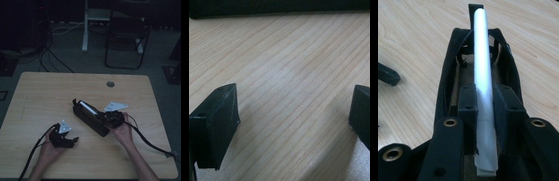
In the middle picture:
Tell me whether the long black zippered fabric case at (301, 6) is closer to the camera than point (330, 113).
Nope.
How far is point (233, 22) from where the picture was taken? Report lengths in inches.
Estimated at 5.7 in.
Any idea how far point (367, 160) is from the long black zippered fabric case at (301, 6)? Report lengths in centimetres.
Roughly 12.1 cm.
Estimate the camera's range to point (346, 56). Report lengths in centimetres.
About 12.7 cm from the camera.
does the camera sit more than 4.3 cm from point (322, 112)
Yep.
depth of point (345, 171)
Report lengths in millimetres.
Roughly 90 mm.
